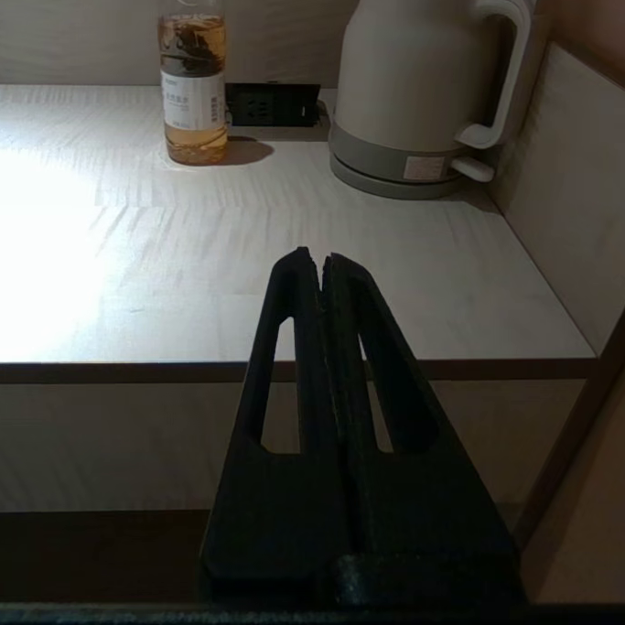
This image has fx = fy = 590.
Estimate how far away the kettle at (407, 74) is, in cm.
51.9
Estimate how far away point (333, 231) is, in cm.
51.0
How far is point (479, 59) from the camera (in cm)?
49.0
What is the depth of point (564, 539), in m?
0.507
